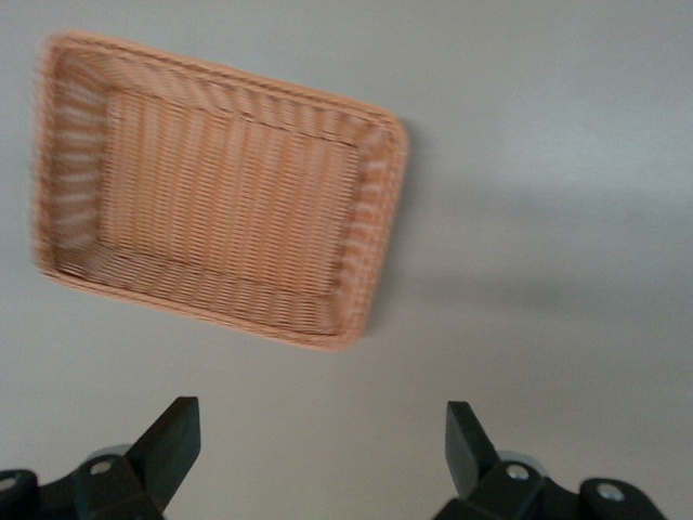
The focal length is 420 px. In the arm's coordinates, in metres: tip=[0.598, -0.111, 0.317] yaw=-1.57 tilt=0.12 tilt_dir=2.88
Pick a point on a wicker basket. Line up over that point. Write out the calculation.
Wicker basket: at (210, 192)
Going straight down, the gripper lands at: (348, 266)
Error right in the picture ≈ -0.148 m
Error up in the picture ≈ 0.081 m
Picture right, in the arm's axes = (cos(yaw), sin(yaw)) = (cos(-1.57), sin(-1.57)) = (0.001, -1.000)
Picture up, in the arm's axes = (-sin(yaw), cos(yaw)) = (1.000, 0.001)
Move = error right × picture right + error up × picture up = -0.148 × (0.001, -1.000) + 0.081 × (1.000, 0.001) = (0.081, 0.148) m
Goal = tip + move = (0.598, -0.111) + (0.081, 0.148) = (0.679, 0.037) m
Length of the move = √(0.081² + 0.148²) = 0.169 m
Lined up before moving (within 0.02 m)? 0.169 ≥ 0.02, so no
